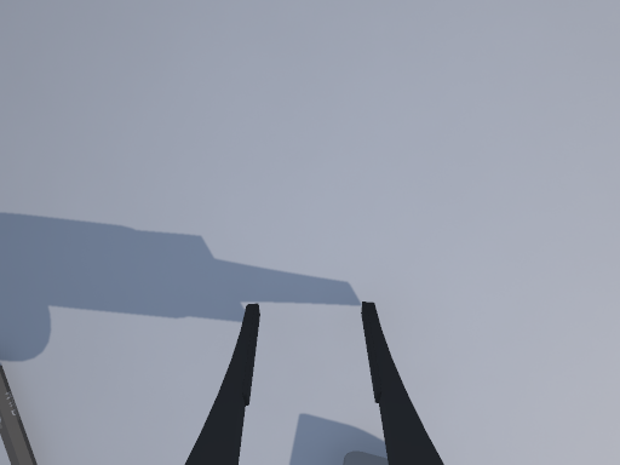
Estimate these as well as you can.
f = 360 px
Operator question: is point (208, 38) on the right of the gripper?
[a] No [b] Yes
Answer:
[a]
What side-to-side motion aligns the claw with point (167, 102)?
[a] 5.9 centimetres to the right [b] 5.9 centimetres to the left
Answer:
[b]
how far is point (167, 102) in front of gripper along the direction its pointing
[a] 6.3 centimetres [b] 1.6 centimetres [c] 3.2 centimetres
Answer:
[a]
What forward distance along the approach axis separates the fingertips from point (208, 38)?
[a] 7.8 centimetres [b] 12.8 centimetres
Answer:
[a]
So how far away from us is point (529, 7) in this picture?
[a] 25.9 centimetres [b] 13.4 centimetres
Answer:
[b]
